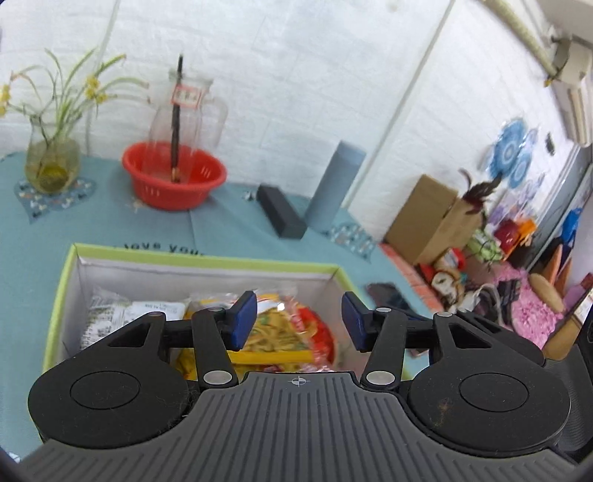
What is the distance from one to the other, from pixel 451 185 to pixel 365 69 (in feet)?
1.869

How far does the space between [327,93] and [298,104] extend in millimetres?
71

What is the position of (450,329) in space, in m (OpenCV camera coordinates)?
(0.053, 0.035, 0.085)

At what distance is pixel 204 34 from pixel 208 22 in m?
0.026

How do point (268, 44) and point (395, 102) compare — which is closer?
point (268, 44)

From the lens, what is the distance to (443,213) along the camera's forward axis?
723mm

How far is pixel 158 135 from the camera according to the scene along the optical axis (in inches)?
15.71

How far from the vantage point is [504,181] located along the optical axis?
102.6cm

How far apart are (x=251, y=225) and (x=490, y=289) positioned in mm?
685

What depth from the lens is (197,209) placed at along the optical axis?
0.451m

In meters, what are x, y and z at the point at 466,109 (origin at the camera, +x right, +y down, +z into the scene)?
(0.515, -0.385, 0.694)

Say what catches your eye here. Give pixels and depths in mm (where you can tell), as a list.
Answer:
- white printed packet (137, 311)
- teal counter (230, 218): 472 mm

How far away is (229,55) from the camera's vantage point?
0.424 m

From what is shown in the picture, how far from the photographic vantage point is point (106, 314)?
15.8 centimetres

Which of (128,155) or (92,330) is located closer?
(92,330)

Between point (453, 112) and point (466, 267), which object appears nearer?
point (453, 112)

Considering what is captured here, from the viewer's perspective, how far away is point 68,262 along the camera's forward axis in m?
0.157

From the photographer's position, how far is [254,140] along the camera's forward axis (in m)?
0.554
